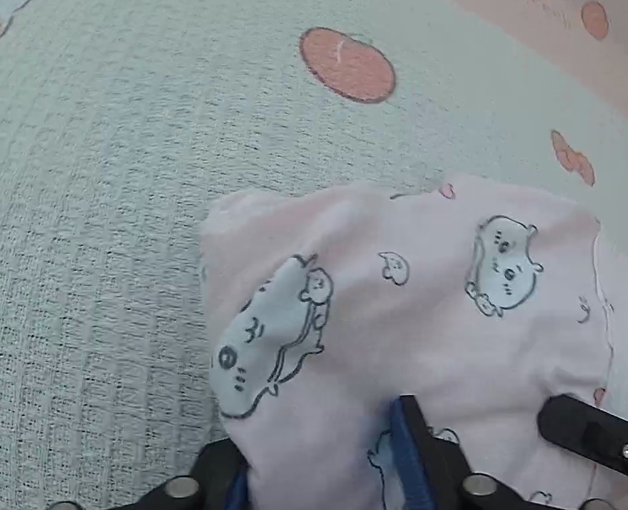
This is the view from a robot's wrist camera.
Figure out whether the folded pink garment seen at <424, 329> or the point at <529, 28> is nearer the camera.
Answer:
The folded pink garment seen at <424, 329>.
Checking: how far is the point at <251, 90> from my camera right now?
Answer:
About 156 millimeters.
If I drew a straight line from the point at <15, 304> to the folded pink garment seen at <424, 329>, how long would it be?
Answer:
About 124 millimeters.
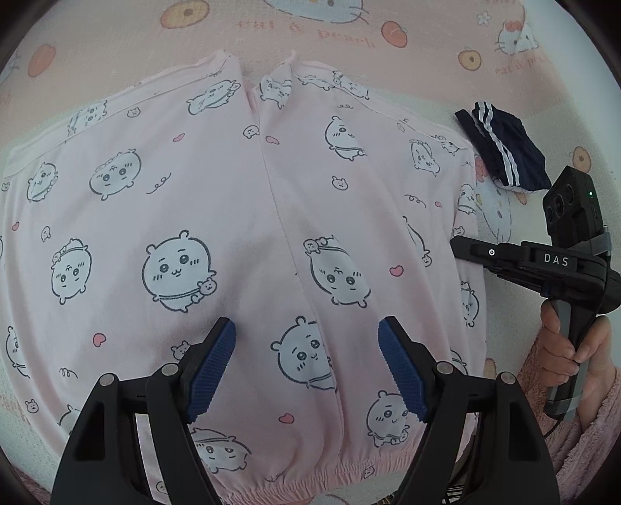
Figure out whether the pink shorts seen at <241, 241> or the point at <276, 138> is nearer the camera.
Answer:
The pink shorts seen at <241, 241>.
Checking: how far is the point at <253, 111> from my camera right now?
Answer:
About 156 millimeters.
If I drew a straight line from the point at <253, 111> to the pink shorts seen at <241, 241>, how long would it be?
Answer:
About 106 millimeters.
